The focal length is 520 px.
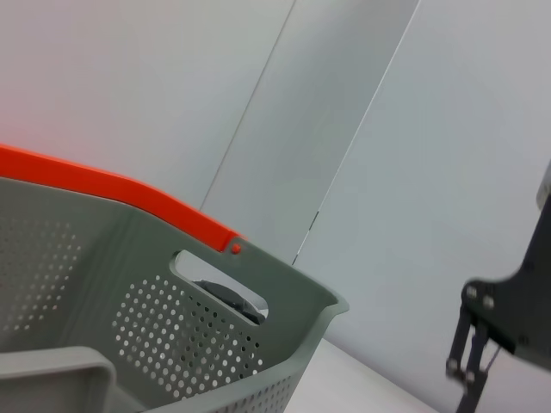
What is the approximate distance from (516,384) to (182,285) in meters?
0.62

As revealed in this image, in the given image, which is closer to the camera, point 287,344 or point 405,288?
point 287,344

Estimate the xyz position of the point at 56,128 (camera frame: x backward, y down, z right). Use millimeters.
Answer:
(-463, -71, -187)

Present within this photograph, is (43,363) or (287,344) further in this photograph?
(287,344)

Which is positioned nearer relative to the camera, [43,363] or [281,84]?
[43,363]

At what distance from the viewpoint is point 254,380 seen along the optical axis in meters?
0.29

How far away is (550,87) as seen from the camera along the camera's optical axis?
0.85 m

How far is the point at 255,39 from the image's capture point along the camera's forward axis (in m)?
0.64

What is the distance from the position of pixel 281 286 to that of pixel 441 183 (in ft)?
1.82

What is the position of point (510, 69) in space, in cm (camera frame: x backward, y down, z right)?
(-87.2, -23.2, 39.5)

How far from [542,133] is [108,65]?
0.69 meters

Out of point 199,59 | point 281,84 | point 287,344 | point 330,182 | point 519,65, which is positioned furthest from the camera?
point 330,182

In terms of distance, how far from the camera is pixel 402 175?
3.110ft

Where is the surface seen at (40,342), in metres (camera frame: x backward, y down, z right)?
(-0.493, 0.124, -0.213)

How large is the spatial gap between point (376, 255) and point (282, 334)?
549 millimetres

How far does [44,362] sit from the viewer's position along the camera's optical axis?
152 mm

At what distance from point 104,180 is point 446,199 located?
0.63 metres

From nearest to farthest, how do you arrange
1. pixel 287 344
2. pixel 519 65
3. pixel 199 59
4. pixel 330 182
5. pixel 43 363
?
pixel 43 363, pixel 287 344, pixel 199 59, pixel 519 65, pixel 330 182

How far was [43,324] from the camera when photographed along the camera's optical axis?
0.49 m

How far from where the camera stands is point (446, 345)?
0.89m

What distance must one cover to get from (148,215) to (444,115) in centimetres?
60.9

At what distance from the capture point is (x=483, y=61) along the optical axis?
2.921ft

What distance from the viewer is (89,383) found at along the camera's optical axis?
17.4 cm
